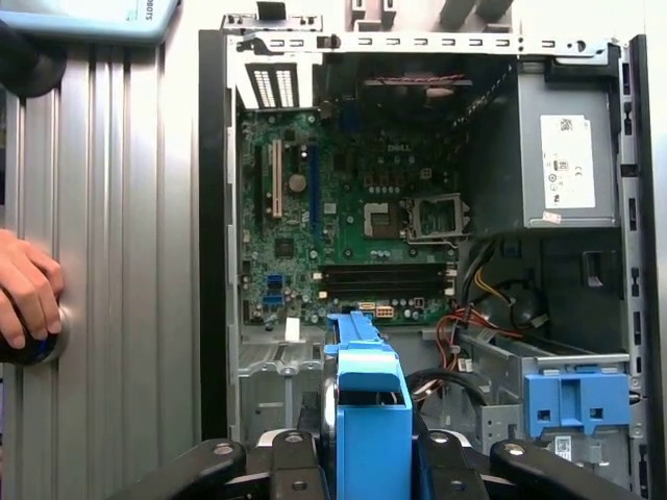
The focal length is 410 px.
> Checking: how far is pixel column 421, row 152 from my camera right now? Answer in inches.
19in
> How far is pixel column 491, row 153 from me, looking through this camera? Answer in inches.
15in
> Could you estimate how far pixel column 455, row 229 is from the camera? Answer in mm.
452mm
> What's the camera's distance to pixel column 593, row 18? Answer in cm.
51cm
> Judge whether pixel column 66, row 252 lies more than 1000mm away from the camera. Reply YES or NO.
NO
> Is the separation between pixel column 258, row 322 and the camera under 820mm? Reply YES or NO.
YES
